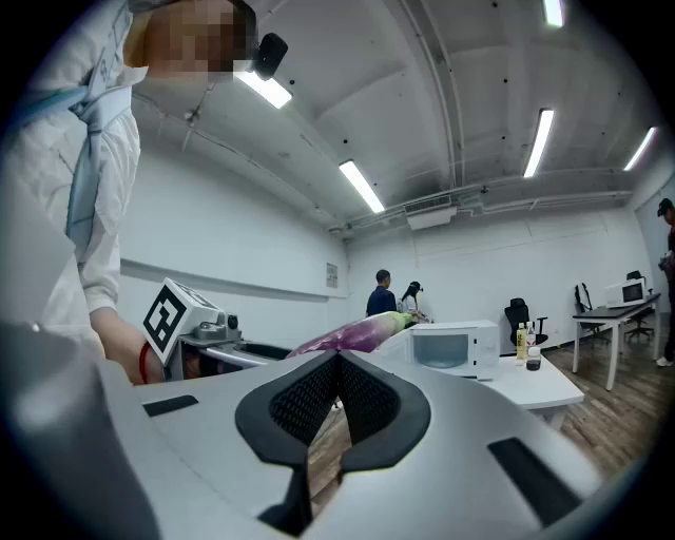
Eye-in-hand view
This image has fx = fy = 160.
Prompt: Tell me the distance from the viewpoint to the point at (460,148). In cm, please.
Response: Somewhere near 185.3 cm.

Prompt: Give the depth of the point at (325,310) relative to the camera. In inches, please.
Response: The camera is 134.5 in from the point at (325,310).

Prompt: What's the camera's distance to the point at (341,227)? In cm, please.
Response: The depth is 358.6 cm.

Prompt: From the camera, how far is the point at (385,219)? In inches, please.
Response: Close to 134.9 in.

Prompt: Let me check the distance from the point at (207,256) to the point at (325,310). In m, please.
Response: About 2.460 m.

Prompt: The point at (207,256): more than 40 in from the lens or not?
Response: Yes.

